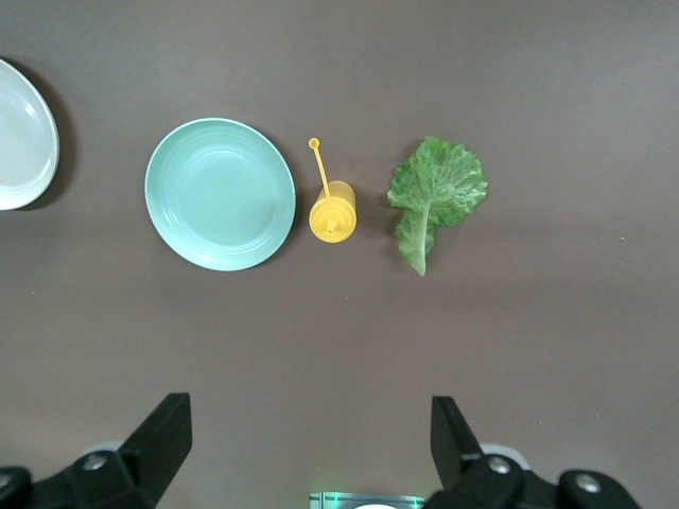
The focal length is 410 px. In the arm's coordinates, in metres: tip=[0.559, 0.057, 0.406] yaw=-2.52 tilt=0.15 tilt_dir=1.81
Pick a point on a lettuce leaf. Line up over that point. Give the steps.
Lettuce leaf: pixel (439, 186)
Going straight down, the gripper lands at: (348, 222)
Error right in the image ≈ 0.118 m
Error up in the image ≈ 0.051 m
Image right, in the arm's axes = (cos(yaw), sin(yaw)) = (cos(-2.52), sin(-2.52)) = (-0.813, -0.582)
Image up, in the arm's axes = (-sin(yaw), cos(yaw)) = (0.582, -0.813)
Move = error right * image right + error up * image up = 0.118 * (-0.813, -0.582) + 0.051 * (0.582, -0.813) = (-0.066, -0.110) m
Goal = tip + move = (0.559, 0.057) + (-0.066, -0.110) = (0.493, -0.053) m
Length of the move = sqrt((-0.066)^2 + (-0.110)^2) = 0.128 m
Lined up before the move (within 0.02 m)? 0.128 >= 0.02, so no
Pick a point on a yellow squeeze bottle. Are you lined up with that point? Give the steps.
Yellow squeeze bottle: pixel (333, 211)
Going straight down, the gripper lands at: (348, 222)
Error right in the image ≈ -0.009 m
Error up in the image ≈ 0.039 m
Image right, in the arm's axes = (cos(yaw), sin(yaw)) = (cos(-2.52), sin(-2.52)) = (-0.813, -0.582)
Image up, in the arm's axes = (-sin(yaw), cos(yaw)) = (0.582, -0.813)
Move = error right * image right + error up * image up = -0.009 * (-0.813, -0.582) + 0.039 * (0.582, -0.813) = (0.030, -0.026) m
Goal = tip + move = (0.559, 0.057) + (0.030, -0.026) = (0.589, 0.031) m
Length of the move = sqrt(0.030^2 + (-0.026)^2) = 0.040 m
Lined up (within 0.02 m)? 0.040 >= 0.02, so no
